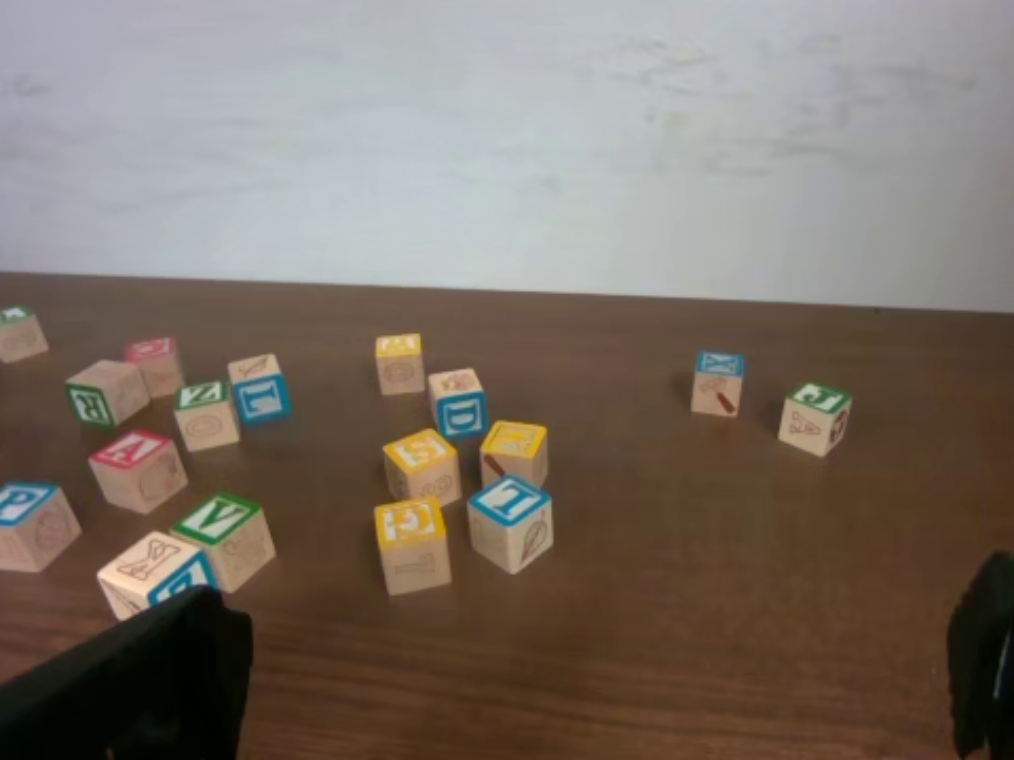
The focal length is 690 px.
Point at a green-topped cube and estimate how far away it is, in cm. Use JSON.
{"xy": [814, 419], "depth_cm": 41.3}
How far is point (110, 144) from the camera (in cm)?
60.8
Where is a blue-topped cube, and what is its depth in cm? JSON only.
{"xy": [721, 383], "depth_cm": 45.3}
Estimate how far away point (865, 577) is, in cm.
33.2
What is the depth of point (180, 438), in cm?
43.4
